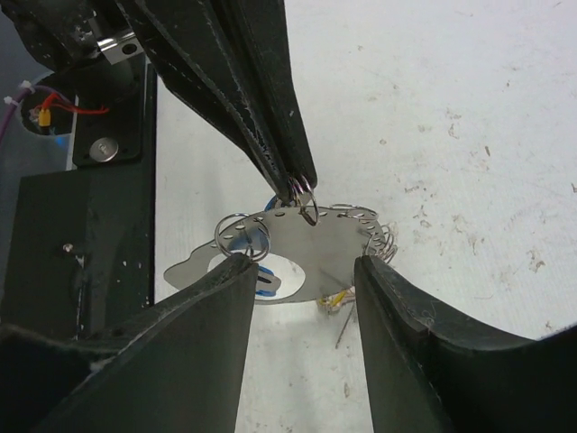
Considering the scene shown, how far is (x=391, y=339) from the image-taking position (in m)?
0.088

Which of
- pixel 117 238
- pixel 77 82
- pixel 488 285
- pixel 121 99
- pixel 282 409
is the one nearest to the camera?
pixel 282 409

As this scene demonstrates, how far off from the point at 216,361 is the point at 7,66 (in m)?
0.550

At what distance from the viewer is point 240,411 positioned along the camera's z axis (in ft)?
1.037

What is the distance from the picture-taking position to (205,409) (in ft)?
0.277

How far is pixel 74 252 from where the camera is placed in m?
0.380

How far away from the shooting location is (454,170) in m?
0.391

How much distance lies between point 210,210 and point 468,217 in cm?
25.2

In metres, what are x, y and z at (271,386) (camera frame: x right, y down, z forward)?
(-0.013, 0.140, 0.322)

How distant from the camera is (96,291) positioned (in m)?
0.364

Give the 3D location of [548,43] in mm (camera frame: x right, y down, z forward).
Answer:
(317, -210, 453)

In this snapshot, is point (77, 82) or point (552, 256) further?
point (77, 82)

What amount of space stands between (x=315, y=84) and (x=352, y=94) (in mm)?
43

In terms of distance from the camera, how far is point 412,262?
1.166ft

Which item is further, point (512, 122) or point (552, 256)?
point (512, 122)

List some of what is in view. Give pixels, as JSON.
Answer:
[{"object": "yellow-headed key", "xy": [337, 300]}, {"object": "blue-headed key", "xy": [268, 282]}, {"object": "flat silvery plate", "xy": [329, 253]}]

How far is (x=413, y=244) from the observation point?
0.362 m

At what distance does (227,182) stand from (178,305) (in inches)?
12.42
